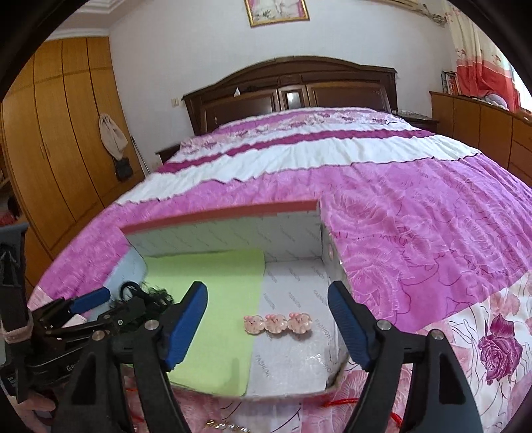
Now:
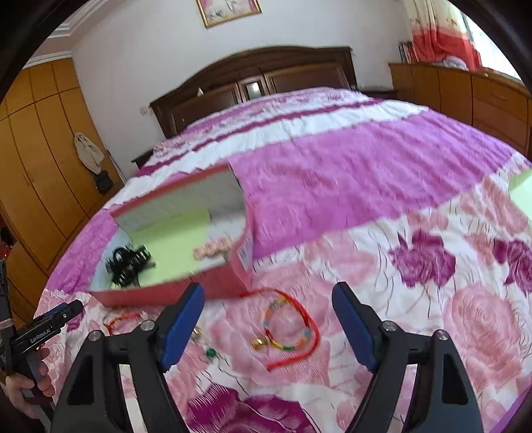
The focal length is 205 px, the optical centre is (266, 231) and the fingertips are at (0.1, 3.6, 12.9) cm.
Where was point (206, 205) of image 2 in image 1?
[263, 247]
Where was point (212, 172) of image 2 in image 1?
[288, 209]
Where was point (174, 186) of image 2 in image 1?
[221, 213]
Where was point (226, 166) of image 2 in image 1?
[313, 205]
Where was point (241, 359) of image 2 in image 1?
out of view
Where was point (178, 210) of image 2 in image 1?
[219, 244]
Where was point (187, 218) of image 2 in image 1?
[231, 258]
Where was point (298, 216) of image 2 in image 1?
[394, 291]
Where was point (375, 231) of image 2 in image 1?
[468, 319]
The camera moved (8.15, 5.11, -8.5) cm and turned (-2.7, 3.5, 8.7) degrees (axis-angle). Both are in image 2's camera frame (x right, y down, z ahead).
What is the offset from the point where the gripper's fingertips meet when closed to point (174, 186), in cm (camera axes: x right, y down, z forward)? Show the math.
In image 1: (221, 213)
Lens distortion: too large to triangulate
Depth ≈ 28.6 cm
Right of the camera ≈ -14.1 cm
Down from the camera ≈ -7.0 cm
From the fingertips = (right, down, depth) - fingertips = (-14.1, -7.0, 28.6) - (0.1, 3.6, 12.9) = (-14.2, -10.6, 15.7) cm
Is that point where the fingertips would close? no
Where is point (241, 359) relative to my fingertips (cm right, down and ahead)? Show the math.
In image 1: out of view, so can't triangulate
Depth ≈ 15.0 cm
Right of the camera ≈ -2.2 cm
Down from the camera ≈ 11.0 cm
From the fingertips = (right, down, depth) - fingertips = (-2.2, 11.0, 15.0) - (0.1, 3.6, 12.9) = (-2.3, 7.4, 2.1) cm
Is that point where the fingertips would close? no
